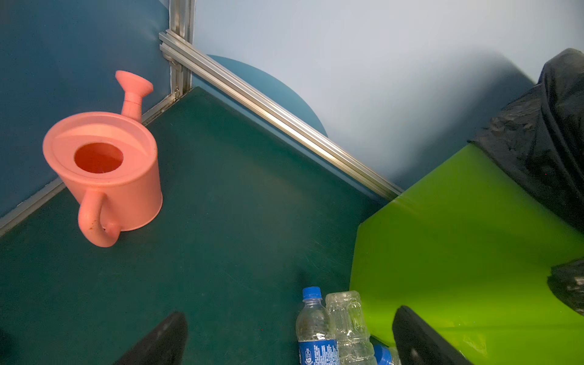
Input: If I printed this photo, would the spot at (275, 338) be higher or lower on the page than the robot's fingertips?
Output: Lower
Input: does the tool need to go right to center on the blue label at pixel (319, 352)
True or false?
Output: True
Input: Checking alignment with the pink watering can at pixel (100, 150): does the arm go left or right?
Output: Left
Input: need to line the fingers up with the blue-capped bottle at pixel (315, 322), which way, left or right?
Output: Right
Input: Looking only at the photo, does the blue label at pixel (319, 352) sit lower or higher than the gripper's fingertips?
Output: Lower
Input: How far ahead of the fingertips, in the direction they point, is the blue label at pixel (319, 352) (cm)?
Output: Around 9.8 centimetres
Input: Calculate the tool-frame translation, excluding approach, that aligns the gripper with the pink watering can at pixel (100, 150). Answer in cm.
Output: 20.4 centimetres to the left; 3.0 centimetres up
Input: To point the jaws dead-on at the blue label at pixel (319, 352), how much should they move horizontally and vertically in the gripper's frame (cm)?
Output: 4.5 centimetres to the right; 21.4 centimetres down
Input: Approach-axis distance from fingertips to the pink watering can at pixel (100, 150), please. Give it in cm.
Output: Around 16.4 centimetres
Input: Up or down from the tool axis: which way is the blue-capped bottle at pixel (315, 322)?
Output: Down
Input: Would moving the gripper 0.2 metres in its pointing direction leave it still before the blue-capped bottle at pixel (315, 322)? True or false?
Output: False
